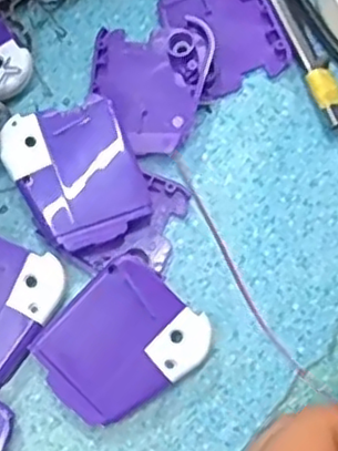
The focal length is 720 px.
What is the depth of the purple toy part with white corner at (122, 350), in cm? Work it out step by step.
Edge pixels: (64, 404), (174, 293)
Real span: about 6.3 cm
Span in the image = sqrt((174 - 64)^2 + (404 - 293)^2) = 156 px
Distance from the camera = focal length * real span / span in the image = 720 * 6.3 / 156 = 29.1 cm
